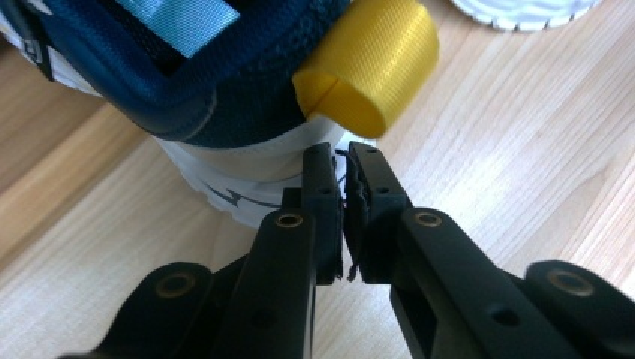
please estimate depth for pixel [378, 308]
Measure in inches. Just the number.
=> 6.0
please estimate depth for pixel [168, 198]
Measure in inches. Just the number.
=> 6.1
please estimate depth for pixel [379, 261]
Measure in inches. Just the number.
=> 3.5
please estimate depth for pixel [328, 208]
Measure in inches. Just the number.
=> 3.3
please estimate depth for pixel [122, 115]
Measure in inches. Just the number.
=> 6.2
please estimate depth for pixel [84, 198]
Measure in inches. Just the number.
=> 6.0
